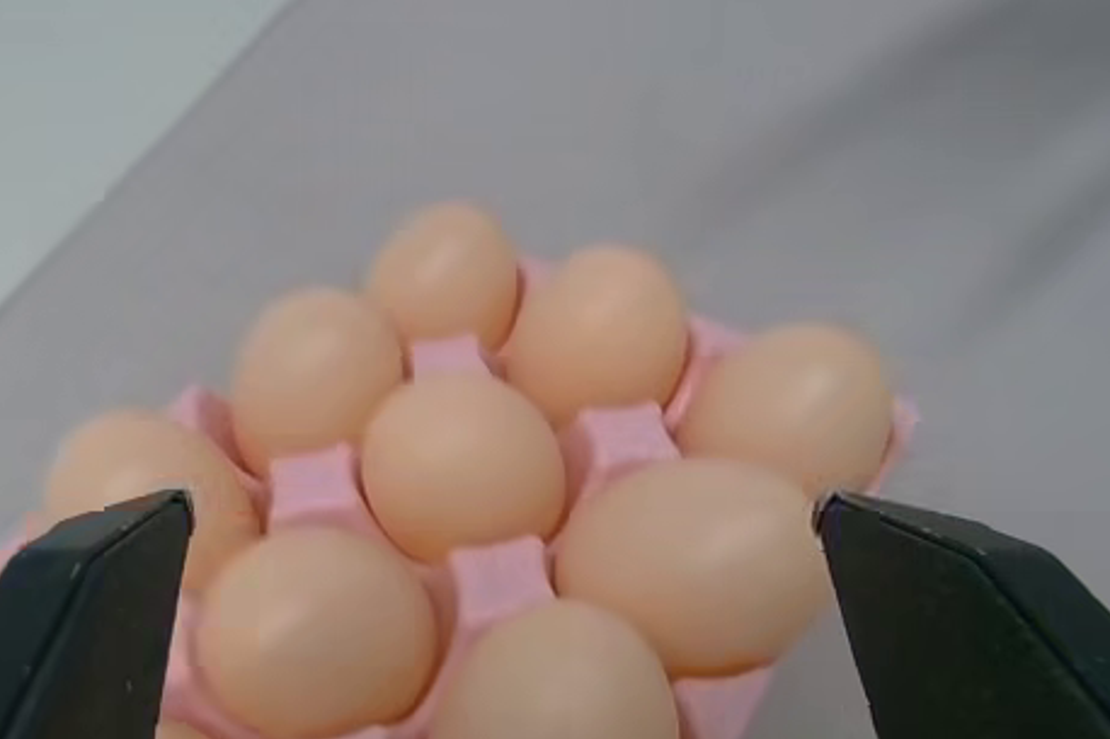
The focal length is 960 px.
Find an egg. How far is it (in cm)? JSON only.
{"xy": [313, 640], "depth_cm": 15.0}
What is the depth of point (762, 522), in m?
0.154
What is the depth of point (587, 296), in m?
0.205
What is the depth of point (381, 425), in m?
0.179
